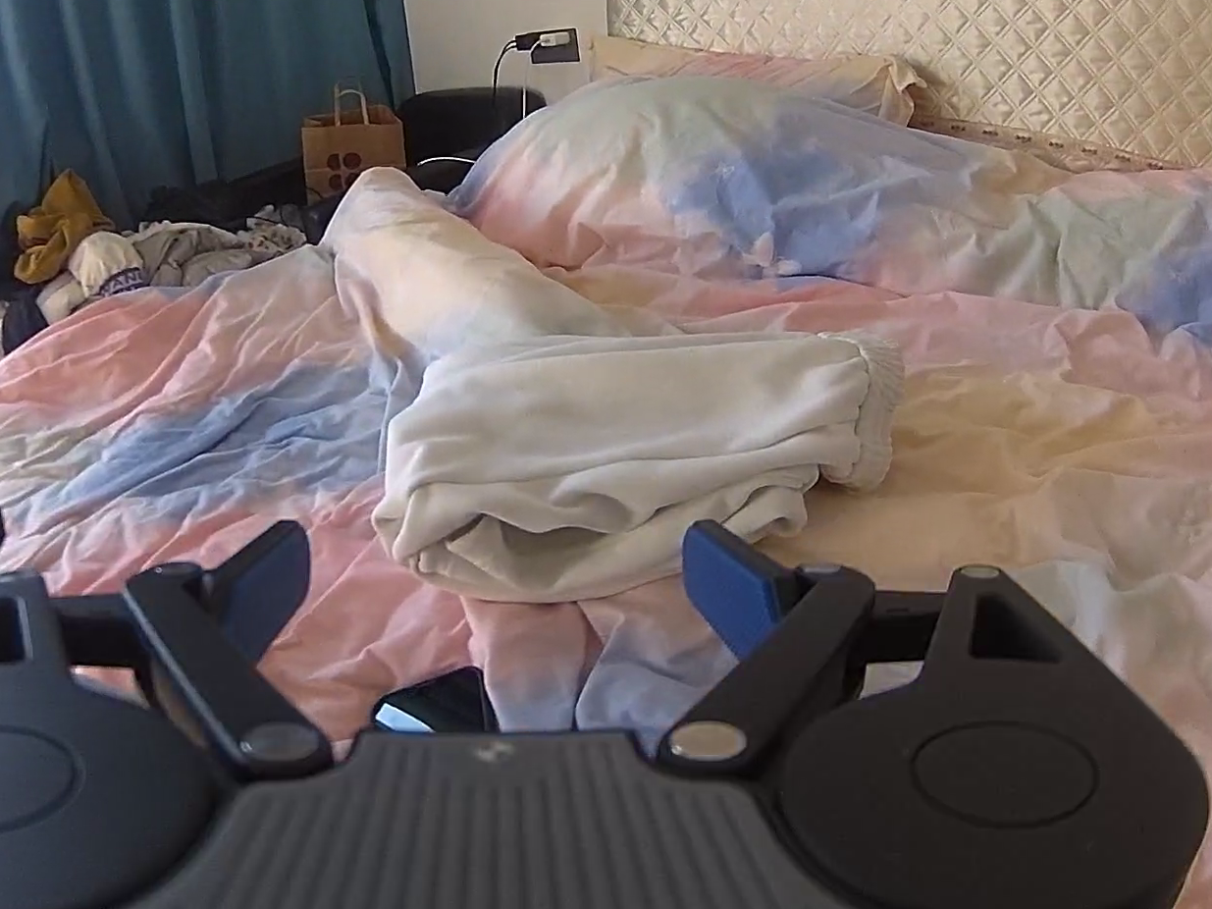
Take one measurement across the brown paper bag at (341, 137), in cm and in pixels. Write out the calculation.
Real size: about 26.9 cm
Endpoints: (303, 153), (396, 115)
Apparent size = sqrt((396 - 303)^2 + (153 - 115)^2) = 100 px
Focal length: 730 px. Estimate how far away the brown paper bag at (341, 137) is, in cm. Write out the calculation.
Distance = focal length * real size / apparent size = 730 * 26.9 / 100 = 196.4 cm
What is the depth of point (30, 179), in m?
1.516
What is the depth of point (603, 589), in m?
0.293
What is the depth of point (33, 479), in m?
0.627
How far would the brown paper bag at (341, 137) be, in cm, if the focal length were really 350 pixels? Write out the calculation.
Distance = focal length * real size / apparent size = 350 * 26.9 / 100 = 94.2 cm
